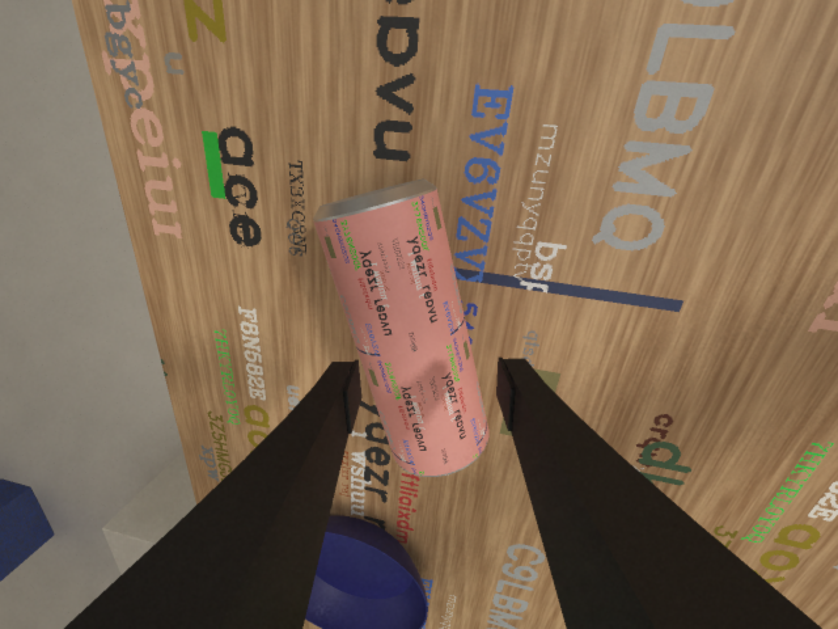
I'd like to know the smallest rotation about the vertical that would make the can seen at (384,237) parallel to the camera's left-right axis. 76°.
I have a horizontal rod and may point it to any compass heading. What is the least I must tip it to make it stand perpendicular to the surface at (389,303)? 81°.
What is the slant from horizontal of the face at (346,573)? 0°.
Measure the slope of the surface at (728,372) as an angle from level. 0°.
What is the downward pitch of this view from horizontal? 63°.
